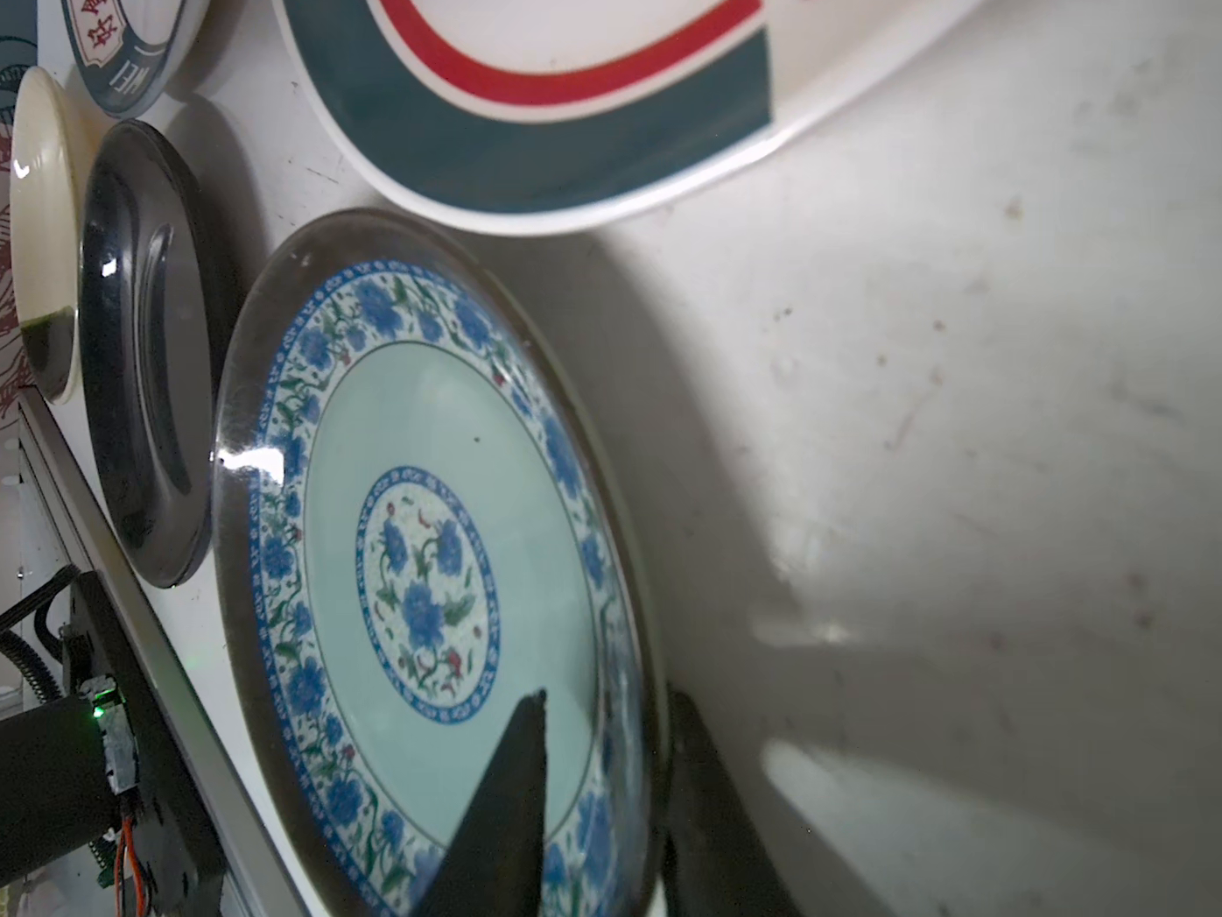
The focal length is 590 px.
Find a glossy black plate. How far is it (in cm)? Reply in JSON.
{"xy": [160, 292], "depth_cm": 22.0}
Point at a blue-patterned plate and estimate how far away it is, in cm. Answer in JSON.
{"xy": [428, 588], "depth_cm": 13.0}
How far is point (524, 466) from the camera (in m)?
0.106
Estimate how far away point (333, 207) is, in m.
0.151
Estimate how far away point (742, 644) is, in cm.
8.7
